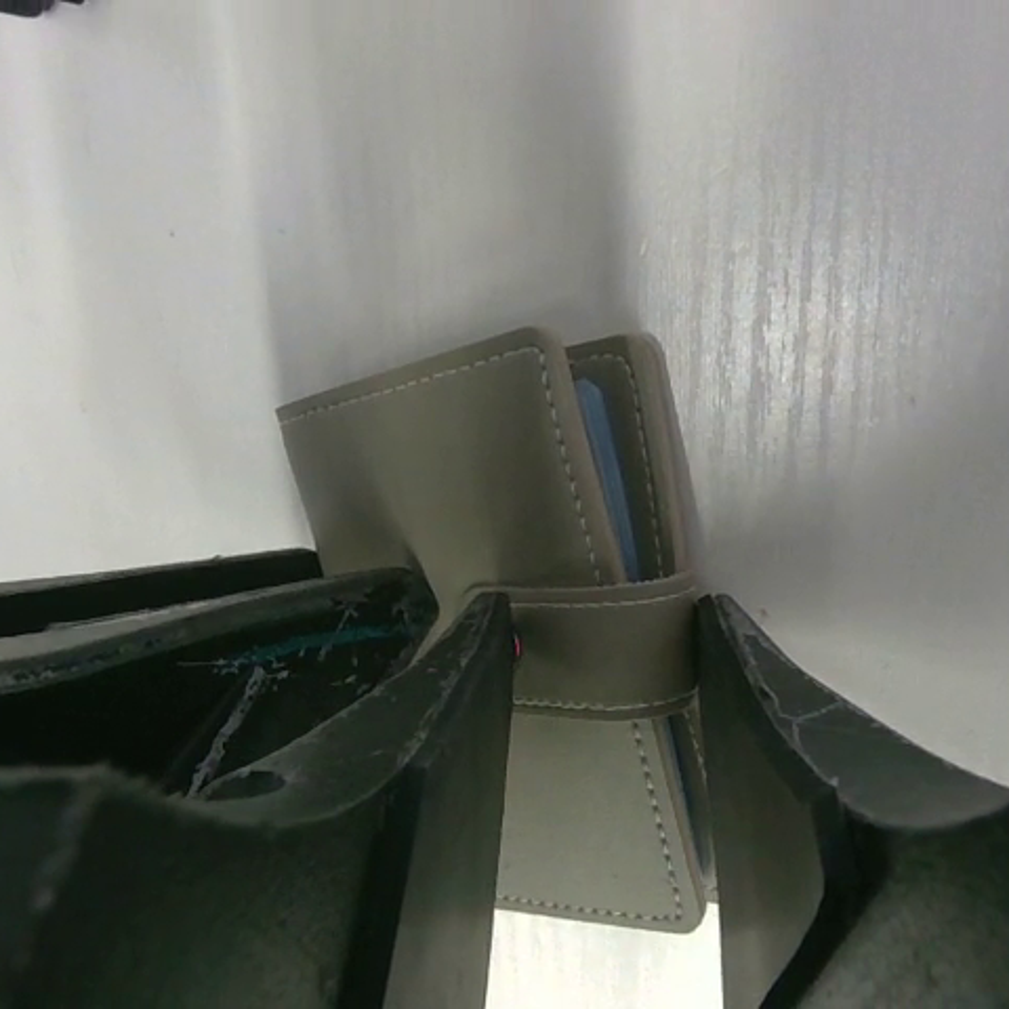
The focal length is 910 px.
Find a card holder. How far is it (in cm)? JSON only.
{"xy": [486, 463], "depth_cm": 14.9}
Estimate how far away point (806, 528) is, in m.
0.14
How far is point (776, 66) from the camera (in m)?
0.13
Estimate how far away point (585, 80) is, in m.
0.14
